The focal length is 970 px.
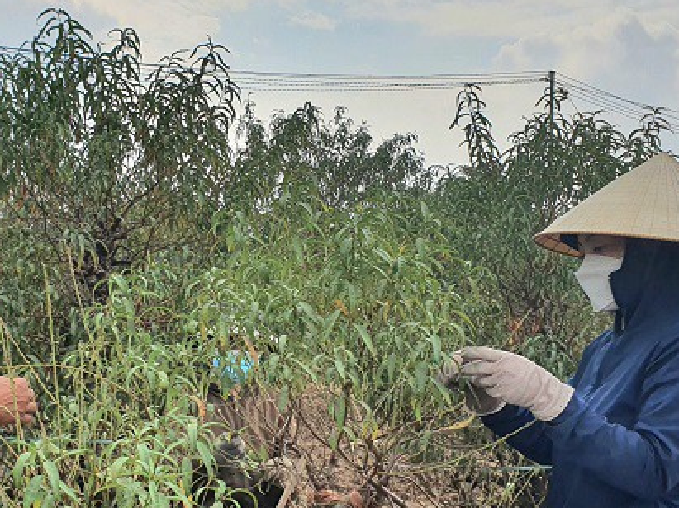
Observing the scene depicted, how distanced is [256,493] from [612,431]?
107cm

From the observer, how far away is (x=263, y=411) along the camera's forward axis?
8.28ft

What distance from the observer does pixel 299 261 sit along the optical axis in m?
2.42

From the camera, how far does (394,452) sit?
95.9 inches

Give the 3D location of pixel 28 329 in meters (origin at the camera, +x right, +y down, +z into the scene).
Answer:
(-1.22, 0.29, 3.70)

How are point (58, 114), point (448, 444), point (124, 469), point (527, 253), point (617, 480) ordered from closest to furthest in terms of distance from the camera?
point (124, 469) < point (617, 480) < point (448, 444) < point (58, 114) < point (527, 253)

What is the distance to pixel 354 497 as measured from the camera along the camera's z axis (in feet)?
7.80

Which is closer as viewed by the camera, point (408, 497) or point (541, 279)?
point (408, 497)

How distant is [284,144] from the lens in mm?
4973

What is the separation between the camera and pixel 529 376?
229 cm

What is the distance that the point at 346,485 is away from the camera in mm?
2516

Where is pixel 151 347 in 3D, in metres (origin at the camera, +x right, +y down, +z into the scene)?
(-0.44, 0.22, 2.22)

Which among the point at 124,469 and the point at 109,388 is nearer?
the point at 124,469

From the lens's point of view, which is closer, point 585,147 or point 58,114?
point 58,114

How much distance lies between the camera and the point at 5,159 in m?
3.88

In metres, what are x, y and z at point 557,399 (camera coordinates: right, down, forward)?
(0.50, 0.34, 2.28)

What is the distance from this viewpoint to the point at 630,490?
2222mm

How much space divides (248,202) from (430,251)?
1660 mm

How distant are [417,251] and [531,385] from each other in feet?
1.46

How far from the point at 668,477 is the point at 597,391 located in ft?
1.17

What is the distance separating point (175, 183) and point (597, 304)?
86.0 inches

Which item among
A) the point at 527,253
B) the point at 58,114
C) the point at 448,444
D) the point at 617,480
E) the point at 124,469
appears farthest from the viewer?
the point at 527,253

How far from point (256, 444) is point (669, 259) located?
3.66ft
